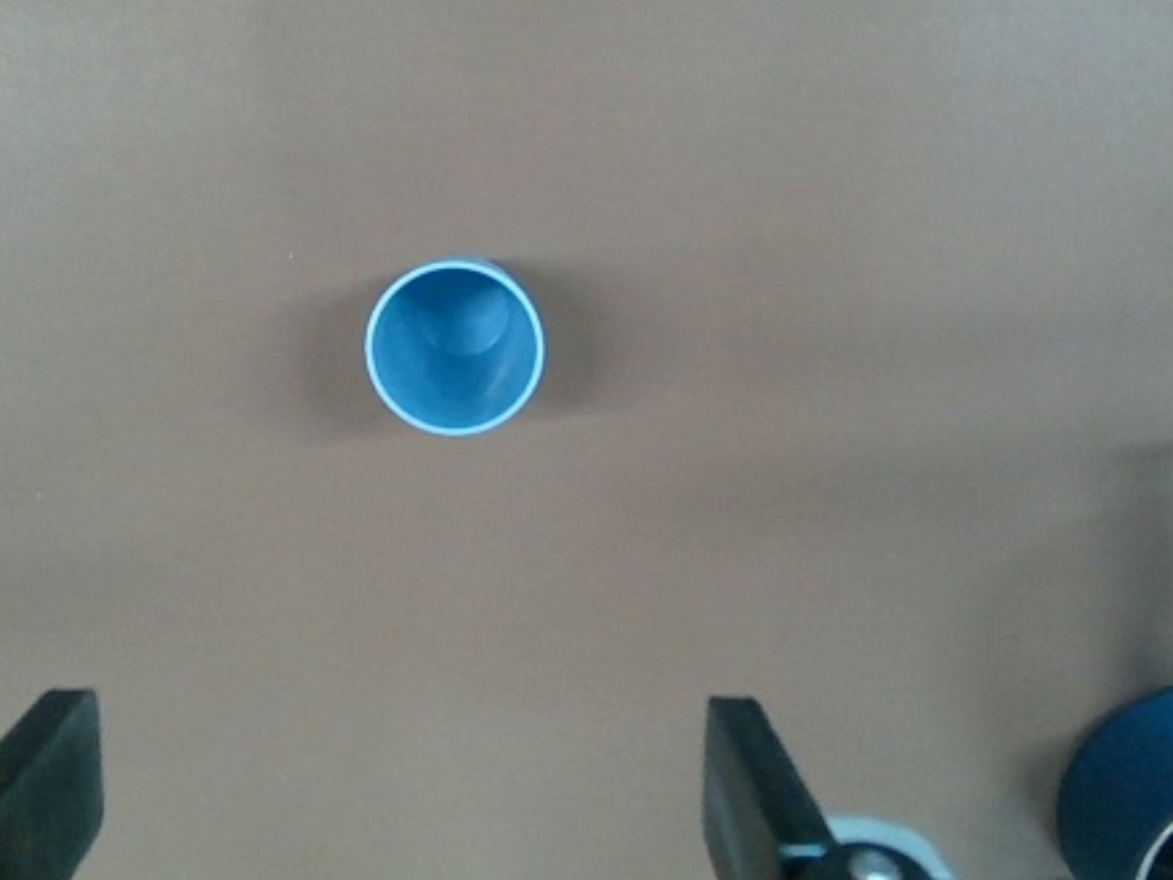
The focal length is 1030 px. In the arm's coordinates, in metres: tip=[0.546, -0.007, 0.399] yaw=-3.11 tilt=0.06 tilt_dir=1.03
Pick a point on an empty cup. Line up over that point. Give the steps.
Empty cup: at (456, 346)
Going straight down, the gripper lands at: (476, 336)
Gap right in the picture: about -0.011 m
Gap up in the picture: about -0.006 m
Picture right, in the arm's axes = (cos(yaw), sin(yaw)) = (cos(-3.11), sin(-3.11)) = (-1.000, -0.032)
Picture up, in the arm's axes = (-sin(yaw), cos(yaw)) = (0.032, -1.000)
Move = gap right * picture right + gap up * picture up = -0.011 * (-1.000, -0.032) + (-0.006) * (0.032, -1.000) = (0.011, 0.006) m
Target = tip + move = (0.546, -0.007) + (0.011, 0.006) = (0.557, -0.001) m
Length of the move = sqrt(0.011^2 + 0.006^2) = 0.013 m
Lined up to begin with (within 0.02 m)? 0.013 < 0.02, so yes
